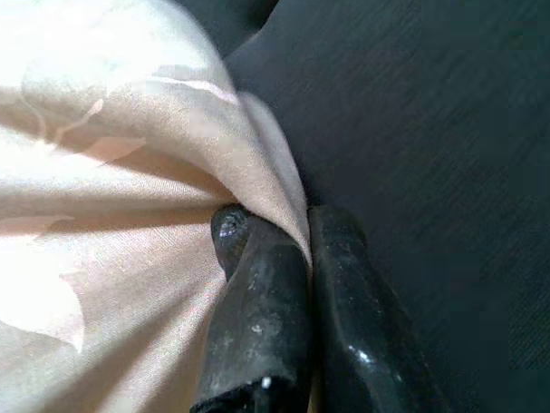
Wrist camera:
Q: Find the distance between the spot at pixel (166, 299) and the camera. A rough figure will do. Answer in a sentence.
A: Relative to the camera, the spot at pixel (166, 299) sits at a depth of 92 millimetres.
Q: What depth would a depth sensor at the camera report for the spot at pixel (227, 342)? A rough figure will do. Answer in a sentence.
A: The distance between the camera and the spot at pixel (227, 342) comes out to 54 millimetres.
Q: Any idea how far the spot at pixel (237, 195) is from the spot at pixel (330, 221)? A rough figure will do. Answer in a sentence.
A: The real-world distance between the spot at pixel (237, 195) and the spot at pixel (330, 221) is approximately 21 millimetres.
